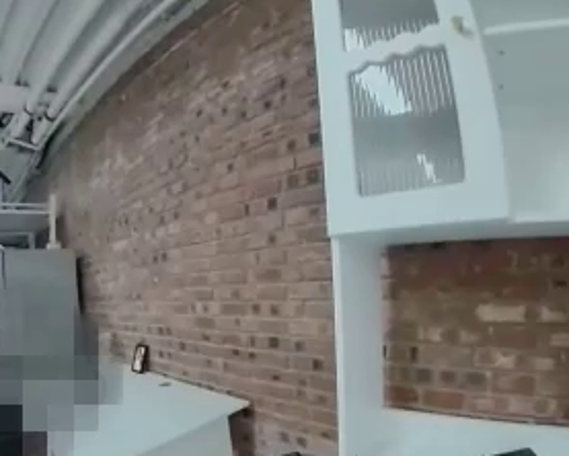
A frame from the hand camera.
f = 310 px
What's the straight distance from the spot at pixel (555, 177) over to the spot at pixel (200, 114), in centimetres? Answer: Close to 126.9 centimetres.
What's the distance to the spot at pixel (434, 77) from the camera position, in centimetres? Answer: Close to 48.3 centimetres.
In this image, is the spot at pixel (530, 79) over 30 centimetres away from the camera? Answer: Yes
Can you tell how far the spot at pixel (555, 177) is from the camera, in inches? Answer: It's roughly 21.2 inches from the lens.
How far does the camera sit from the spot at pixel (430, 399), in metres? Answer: Roughly 0.682 metres.
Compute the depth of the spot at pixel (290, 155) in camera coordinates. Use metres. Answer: Its depth is about 1.034 metres.
